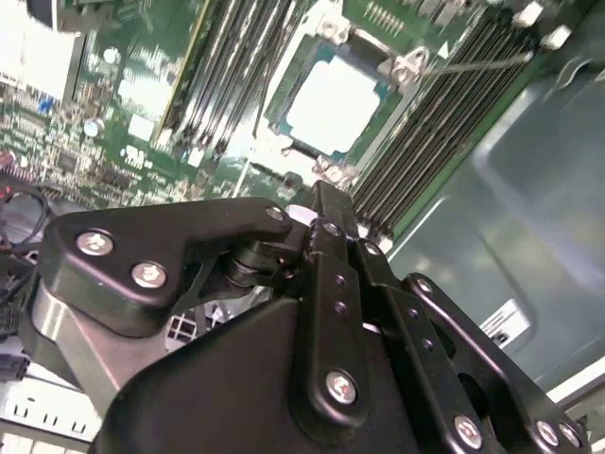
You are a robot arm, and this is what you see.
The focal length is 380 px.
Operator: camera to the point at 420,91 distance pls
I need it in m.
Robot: 0.218 metres
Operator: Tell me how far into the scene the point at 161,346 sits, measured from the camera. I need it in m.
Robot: 0.073 metres
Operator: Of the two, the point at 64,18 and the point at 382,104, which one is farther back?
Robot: the point at 382,104
